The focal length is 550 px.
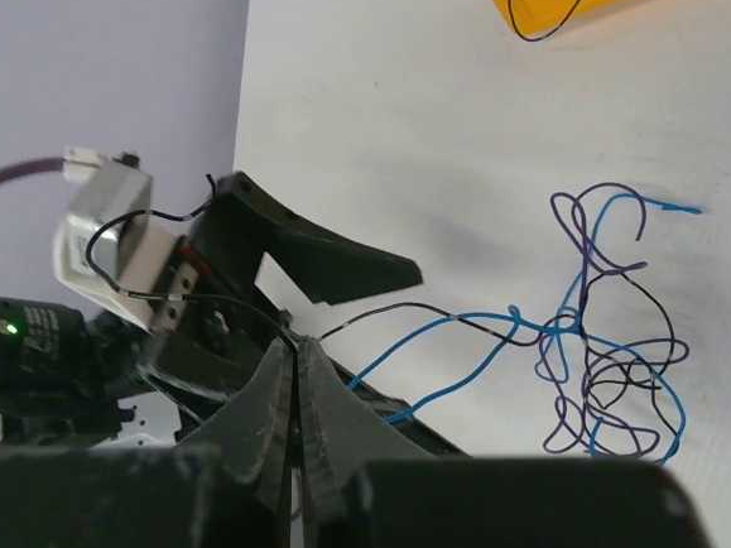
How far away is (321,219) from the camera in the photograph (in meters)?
0.580

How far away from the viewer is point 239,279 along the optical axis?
292mm

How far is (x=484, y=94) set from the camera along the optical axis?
41.0 cm

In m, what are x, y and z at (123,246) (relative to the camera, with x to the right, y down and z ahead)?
(-0.108, -0.012, 0.231)

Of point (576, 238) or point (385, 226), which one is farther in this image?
point (385, 226)

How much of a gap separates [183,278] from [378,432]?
211mm

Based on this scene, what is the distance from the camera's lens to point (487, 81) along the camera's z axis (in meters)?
0.408

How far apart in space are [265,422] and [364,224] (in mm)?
447

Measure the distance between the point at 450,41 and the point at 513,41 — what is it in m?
0.061

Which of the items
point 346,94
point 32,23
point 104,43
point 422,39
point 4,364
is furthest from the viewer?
point 104,43

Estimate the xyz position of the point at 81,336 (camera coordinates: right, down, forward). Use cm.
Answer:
(-15.7, 3.5, 28.5)

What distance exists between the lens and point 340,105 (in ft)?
1.799

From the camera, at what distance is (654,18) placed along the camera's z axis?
0.320 metres

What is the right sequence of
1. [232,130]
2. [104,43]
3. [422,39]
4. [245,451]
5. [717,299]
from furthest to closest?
[232,130], [104,43], [422,39], [717,299], [245,451]

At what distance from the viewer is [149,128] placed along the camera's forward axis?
0.722 meters

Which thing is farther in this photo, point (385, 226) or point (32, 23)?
point (32, 23)

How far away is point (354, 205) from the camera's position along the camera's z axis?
535 mm

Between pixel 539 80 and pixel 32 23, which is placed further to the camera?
pixel 32 23

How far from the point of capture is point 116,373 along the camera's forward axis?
0.297 m

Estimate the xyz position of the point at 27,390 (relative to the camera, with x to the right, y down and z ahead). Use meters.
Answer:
(-0.181, 0.063, 0.271)

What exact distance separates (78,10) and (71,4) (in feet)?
0.034

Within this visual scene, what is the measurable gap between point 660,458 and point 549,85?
23.5 centimetres

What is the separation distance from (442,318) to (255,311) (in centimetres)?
19.7
